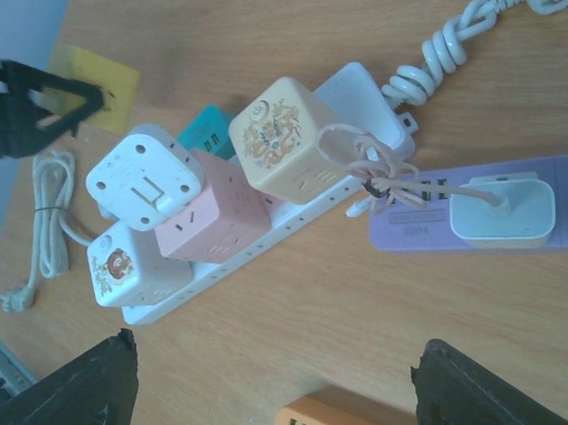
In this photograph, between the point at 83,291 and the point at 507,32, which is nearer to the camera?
the point at 507,32

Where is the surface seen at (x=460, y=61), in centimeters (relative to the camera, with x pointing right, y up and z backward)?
(11.5, 9.9, -26.2)

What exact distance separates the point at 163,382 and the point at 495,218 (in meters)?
0.32

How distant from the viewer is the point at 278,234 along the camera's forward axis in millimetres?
312

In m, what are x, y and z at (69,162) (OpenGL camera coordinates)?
(-0.284, 0.067, -0.517)

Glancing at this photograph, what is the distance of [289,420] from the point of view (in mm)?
262

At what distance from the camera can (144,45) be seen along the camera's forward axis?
0.49 m

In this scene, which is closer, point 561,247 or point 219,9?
point 561,247

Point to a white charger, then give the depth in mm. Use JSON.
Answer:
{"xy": [504, 210], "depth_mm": 180}

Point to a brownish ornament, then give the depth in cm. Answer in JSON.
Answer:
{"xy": [282, 137], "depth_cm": 23.4}

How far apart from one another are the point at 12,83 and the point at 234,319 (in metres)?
0.24

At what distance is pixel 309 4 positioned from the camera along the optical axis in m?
0.36

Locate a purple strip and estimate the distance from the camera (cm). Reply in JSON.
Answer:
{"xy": [429, 228], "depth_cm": 23.8}

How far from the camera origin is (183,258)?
0.929 ft

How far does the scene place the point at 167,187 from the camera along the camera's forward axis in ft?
0.81

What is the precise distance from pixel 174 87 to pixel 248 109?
0.22m

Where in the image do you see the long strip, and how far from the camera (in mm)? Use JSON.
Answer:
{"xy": [217, 271], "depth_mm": 329}

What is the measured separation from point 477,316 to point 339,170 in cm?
12.4

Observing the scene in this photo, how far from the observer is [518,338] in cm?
23.0

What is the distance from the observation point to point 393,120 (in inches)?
10.37

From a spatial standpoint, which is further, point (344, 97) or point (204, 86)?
point (204, 86)
